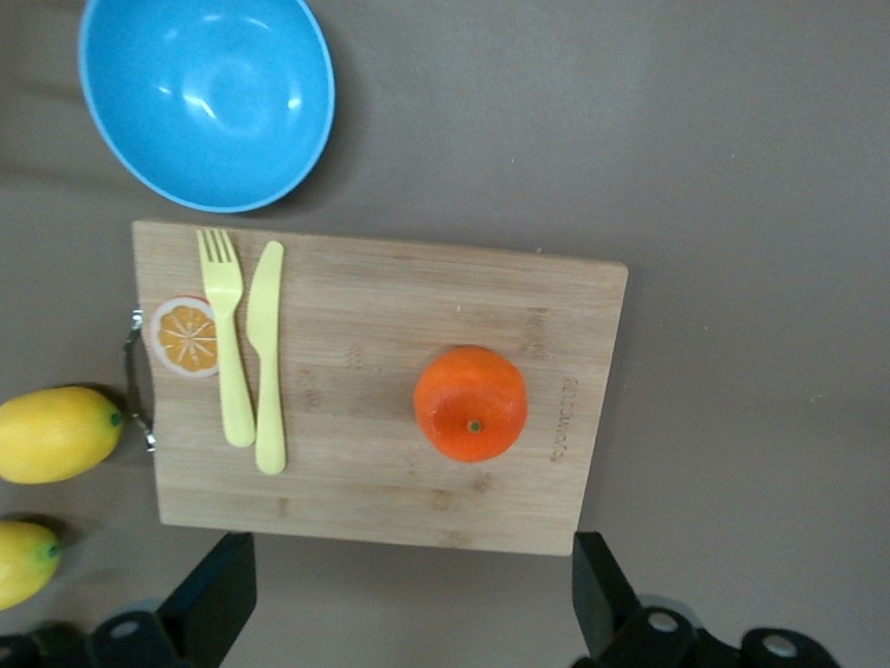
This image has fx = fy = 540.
Is the blue bowl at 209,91 further left than the gripper is?
(A) No (B) Yes
-> B
Is the orange at 470,404 further left than the gripper is?
(A) No (B) Yes
-> A
Is the cutting board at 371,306 further left than the gripper is?
(A) No (B) Yes
-> B
Compute the distance along the gripper's forward axis from the finger tips to the blue bowl.
(A) 6.3 cm (B) 18.3 cm (C) 10.7 cm
-> B
How much reach is still needed along the approach axis to get level with the cutting board?
(A) 6.2 cm (B) 21.4 cm (C) 3.4 cm (D) 11.5 cm
-> B
How far away along the pointing direction is the orange at 470,404 from the gripper fingertips?
(A) 16.9 cm (B) 51.2 cm (C) 29.4 cm
-> A
